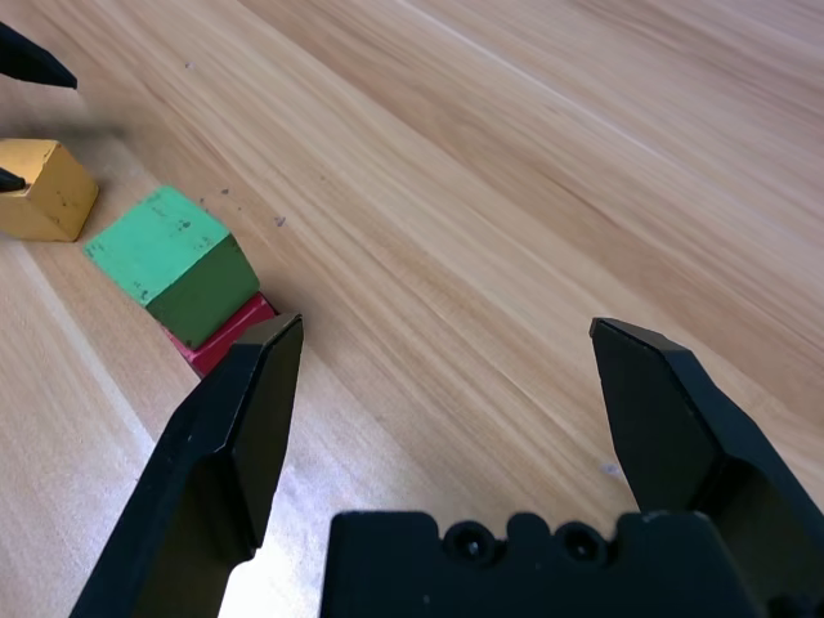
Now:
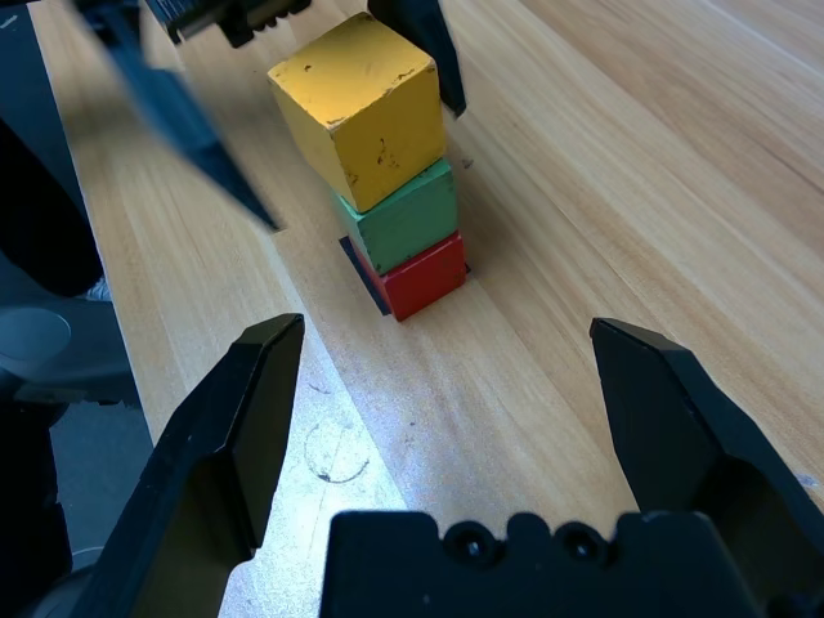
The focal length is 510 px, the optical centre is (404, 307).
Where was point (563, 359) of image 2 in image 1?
[390, 401]
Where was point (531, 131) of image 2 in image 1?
[338, 182]
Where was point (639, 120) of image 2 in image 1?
[435, 160]
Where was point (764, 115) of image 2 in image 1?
[539, 144]
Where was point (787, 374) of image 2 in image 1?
[585, 375]
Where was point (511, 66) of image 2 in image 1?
[314, 121]
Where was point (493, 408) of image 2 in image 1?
[328, 464]
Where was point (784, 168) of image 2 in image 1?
[560, 189]
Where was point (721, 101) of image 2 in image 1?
[503, 135]
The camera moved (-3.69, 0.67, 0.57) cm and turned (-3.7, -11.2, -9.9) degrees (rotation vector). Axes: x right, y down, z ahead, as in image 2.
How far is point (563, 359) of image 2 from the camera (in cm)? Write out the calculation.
Match in image 1: (390, 401)
Lens distortion: small
With the camera's turn undone = (390, 401) rotated by (3.7, 11.2, 9.9) degrees = (476, 373)
Parallax in x = 476 - 563 = -87 px
Pixels from centre = 476 - 404 = 72 px
Depth = (focal length * move right - pixels from centre * move ahead) / parallax = (510 * (-3.69) - 72 * 0.57) / (-87) = (-1881.9 - 41.04) / (-87) = -1922.94 / (-87) = 22.1 cm
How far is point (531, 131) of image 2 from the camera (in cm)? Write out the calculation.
Match in image 1: (338, 182)
Lens distortion: small
With the camera's turn undone = (338, 182) rotated by (3.7, 11.2, 9.9) degrees = (463, 146)
Parallax in x = 463 - 531 = -68 px
Pixels from centre = 463 - 404 = 59 px
Depth = (focal length * move right - pixels from centre * move ahead) / parallax = (510 * (-3.69) - 59 * 0.57) / (-68) = (-1881.9 - 33.63) / (-68) = -1915.53 / (-68) = 28.2 cm
